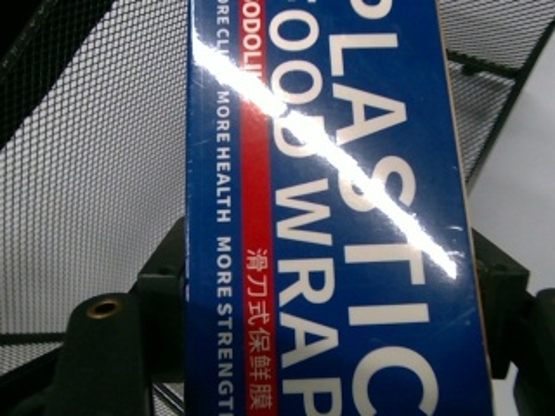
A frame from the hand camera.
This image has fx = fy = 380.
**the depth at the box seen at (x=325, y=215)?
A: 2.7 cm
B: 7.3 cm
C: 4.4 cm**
B: 7.3 cm

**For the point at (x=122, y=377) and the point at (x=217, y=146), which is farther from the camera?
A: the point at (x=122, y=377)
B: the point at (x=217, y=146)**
B: the point at (x=217, y=146)

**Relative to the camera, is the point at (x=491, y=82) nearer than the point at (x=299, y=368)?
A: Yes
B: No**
B: No

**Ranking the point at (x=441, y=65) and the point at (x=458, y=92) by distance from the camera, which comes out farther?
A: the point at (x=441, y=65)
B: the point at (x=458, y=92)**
B: the point at (x=458, y=92)

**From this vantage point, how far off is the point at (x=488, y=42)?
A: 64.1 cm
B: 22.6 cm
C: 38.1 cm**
B: 22.6 cm

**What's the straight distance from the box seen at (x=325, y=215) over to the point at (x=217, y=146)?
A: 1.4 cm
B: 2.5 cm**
B: 2.5 cm

